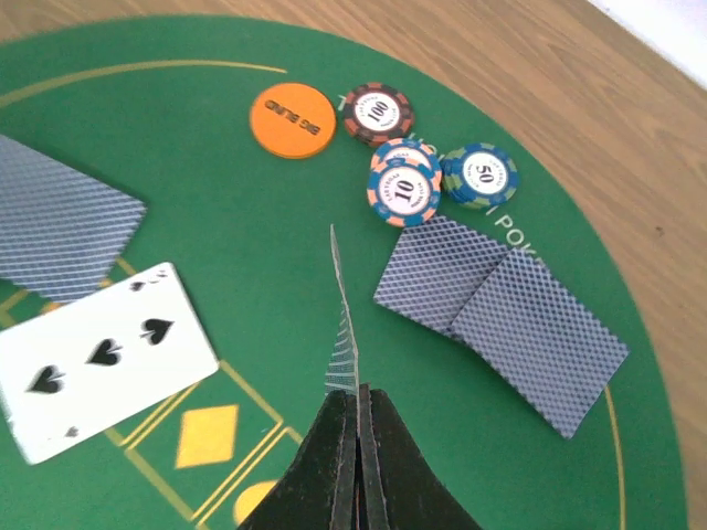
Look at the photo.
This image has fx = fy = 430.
- How far from the point at (x=425, y=17) is the point at (x=445, y=139)? (Unit: cm) Return JSON.
- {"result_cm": 10}
- I'd like to know which is nearer the camera: the point at (x=425, y=17) or the point at (x=499, y=411). Return JSON.
- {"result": "point at (x=499, y=411)"}
- What's the difference between how far the point at (x=676, y=65) is and how far the point at (x=77, y=137) is from the camera? (Unit: cm) Return JSON.
- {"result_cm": 8}
- distance the point at (x=71, y=384) and the point at (x=676, y=65)
(Unit: cm) Return JSON.
- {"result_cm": 43}
- Can you tell me whether the point at (x=250, y=122) or the point at (x=71, y=384) is closer to the camera? Return JSON.
- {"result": "point at (x=71, y=384)"}
